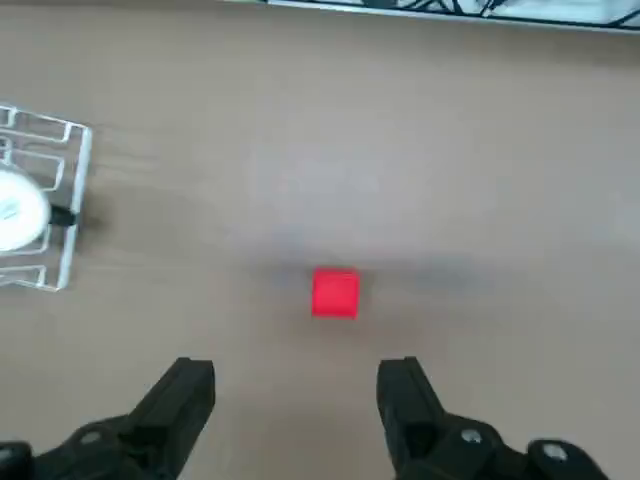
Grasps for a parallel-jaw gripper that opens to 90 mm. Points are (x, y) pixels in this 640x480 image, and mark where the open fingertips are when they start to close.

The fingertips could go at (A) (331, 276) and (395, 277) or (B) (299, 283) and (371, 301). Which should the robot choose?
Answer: B

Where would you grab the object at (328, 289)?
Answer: [[304, 288], [366, 294]]

